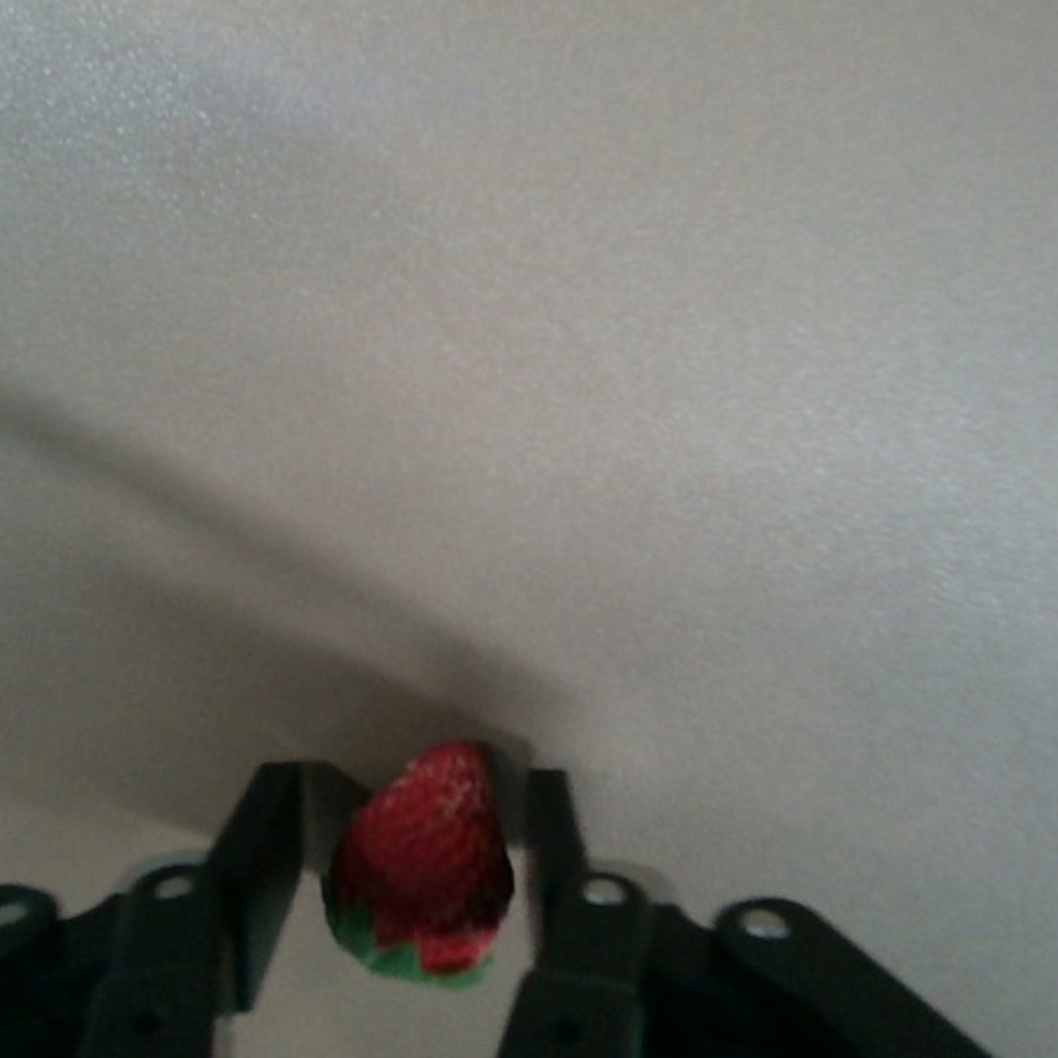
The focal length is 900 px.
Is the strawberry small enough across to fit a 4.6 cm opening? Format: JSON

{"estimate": true}

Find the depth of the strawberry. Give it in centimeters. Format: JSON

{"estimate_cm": 13.9}

